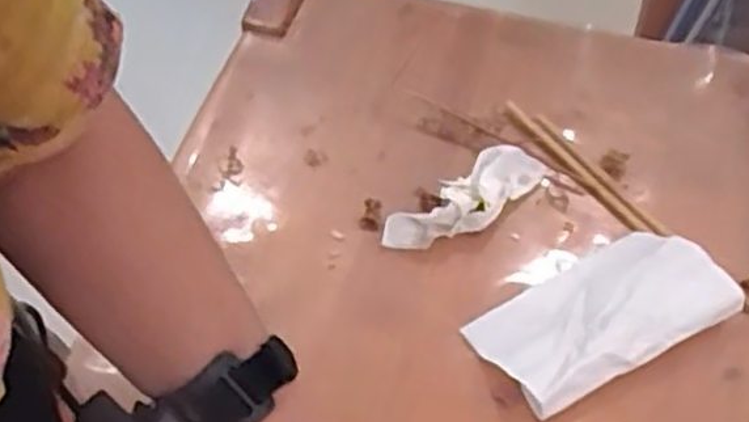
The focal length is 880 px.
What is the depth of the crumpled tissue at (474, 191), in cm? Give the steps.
Edge pixels: (393, 250), (530, 155)
True span ≈ 13.0 cm
Span in pixels = √((530 − 393)² + (250 − 155)²) = 167 px
Depth = focal length × true span ÷ span in pixels = 880 × 13.0 ÷ 167 = 68.5 cm
